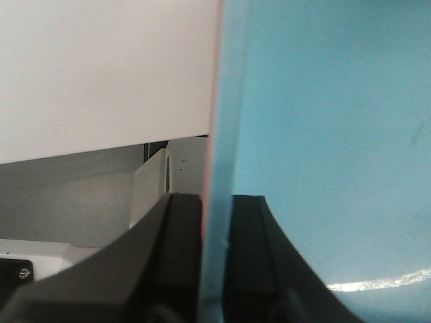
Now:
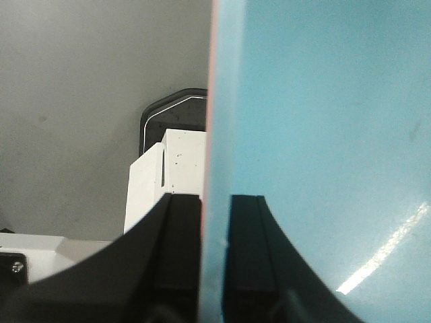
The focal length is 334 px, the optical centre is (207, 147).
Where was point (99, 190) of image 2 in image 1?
[103, 198]
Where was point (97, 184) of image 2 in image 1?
[102, 192]
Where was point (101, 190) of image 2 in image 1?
[105, 198]
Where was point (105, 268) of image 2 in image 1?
on the gripper
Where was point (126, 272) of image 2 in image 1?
on the gripper
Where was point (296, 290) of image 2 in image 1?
on the gripper
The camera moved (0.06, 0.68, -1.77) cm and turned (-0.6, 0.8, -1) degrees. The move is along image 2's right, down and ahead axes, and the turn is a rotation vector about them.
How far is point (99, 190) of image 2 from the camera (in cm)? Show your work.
Same point in image 1: (103, 198)
Lens distortion: small
With the camera's turn undone = (103, 198) rotated by (0.6, -0.8, 1) degrees = (97, 193)
Parallax in y = 193 - 190 = 3 px, too small to triangulate
Estimated depth ≈ 108.2 cm
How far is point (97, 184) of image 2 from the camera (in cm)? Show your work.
Same point in image 1: (102, 192)
Lens distortion: small
With the camera's turn undone = (102, 192) rotated by (0.6, -0.8, 1) degrees = (96, 187)
Parallax in y = 187 - 184 = 3 px, too small to triangulate
Estimated depth ≈ 107.3 cm
